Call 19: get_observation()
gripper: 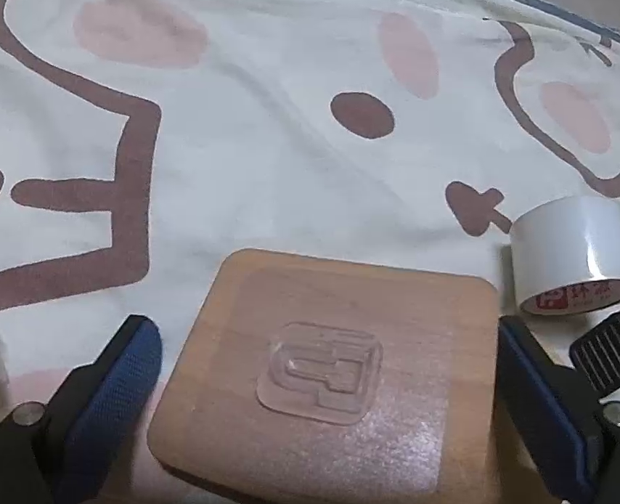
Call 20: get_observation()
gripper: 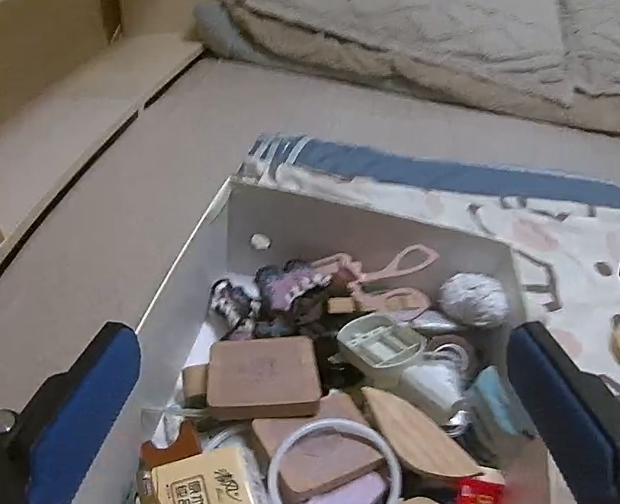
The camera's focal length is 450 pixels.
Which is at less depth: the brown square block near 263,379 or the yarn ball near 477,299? the brown square block
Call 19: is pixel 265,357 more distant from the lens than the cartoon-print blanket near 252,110 no
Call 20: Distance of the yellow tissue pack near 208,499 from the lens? 215 millimeters
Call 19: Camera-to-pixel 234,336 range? 104 millimeters
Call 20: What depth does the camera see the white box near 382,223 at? 383 millimeters
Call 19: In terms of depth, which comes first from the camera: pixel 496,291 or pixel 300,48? pixel 496,291
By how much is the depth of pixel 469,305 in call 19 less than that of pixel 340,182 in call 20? 434 millimeters
